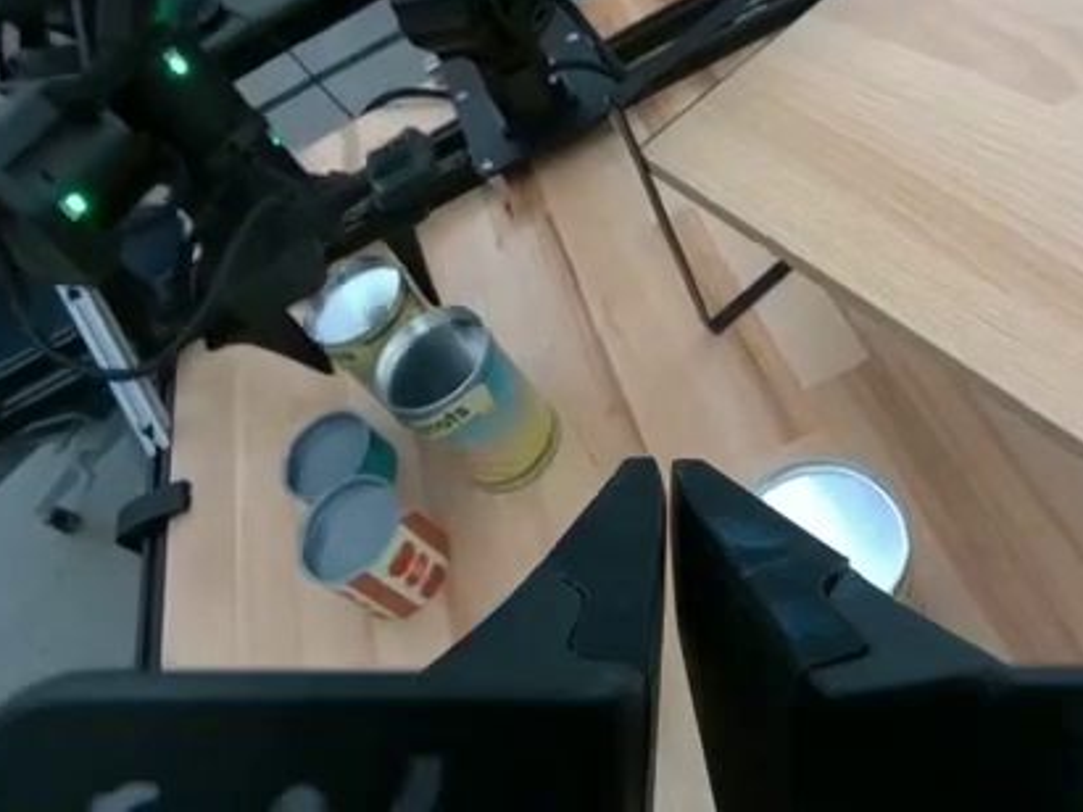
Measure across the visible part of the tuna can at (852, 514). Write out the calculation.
True size ≈ 5.7 cm
Edges: (789, 465), (910, 559)
Size in pixels = √((910 - 789)² + (559 - 465)²) = 153 px
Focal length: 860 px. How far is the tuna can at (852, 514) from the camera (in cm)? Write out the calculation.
Distance from the camera = focal length × true size / size in pixels = 860 × 5.7 / 153 = 32.0 cm
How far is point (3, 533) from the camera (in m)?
1.905
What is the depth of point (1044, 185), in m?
0.319
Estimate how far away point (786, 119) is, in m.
0.389
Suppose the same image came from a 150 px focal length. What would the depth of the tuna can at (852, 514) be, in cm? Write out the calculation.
Distance from the camera = focal length × true size / size in pixels = 150 × 5.7 / 153 = 5.6 cm
